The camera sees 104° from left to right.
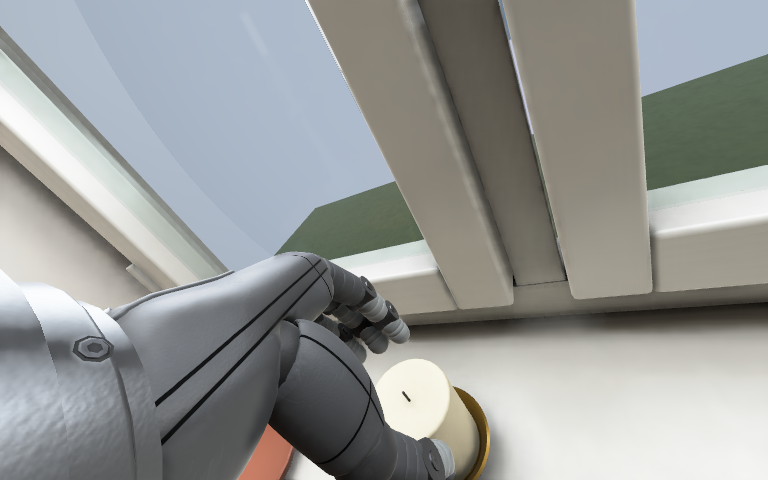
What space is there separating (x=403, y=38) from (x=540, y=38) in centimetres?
7.6

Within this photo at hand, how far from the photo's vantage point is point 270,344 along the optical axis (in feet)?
0.213

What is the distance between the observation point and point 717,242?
0.199m

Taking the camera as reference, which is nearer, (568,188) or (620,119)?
(620,119)

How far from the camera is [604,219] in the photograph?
0.211 meters

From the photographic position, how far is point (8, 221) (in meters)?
0.408

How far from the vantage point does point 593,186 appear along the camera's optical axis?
200mm

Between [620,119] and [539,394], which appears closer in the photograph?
[620,119]

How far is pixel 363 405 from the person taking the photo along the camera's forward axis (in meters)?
0.076

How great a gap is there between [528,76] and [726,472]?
269 mm

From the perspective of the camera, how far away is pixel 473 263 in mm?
269

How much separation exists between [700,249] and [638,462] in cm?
15.1

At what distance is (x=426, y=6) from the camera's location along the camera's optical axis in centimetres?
19.2

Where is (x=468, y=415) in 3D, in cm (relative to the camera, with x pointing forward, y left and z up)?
(24.6, -6.9, -14.3)

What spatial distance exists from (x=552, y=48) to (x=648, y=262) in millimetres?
168

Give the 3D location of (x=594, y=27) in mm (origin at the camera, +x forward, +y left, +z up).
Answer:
(153, -107, 108)

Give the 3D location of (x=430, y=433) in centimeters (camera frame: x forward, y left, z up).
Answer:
(20.4, -3.1, -13.0)

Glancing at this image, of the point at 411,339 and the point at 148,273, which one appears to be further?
the point at 148,273

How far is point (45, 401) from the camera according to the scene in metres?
0.029

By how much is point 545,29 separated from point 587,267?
17.2 centimetres

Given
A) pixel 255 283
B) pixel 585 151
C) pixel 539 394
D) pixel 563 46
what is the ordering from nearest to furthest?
pixel 255 283
pixel 563 46
pixel 585 151
pixel 539 394

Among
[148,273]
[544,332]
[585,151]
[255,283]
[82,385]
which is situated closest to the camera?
[82,385]
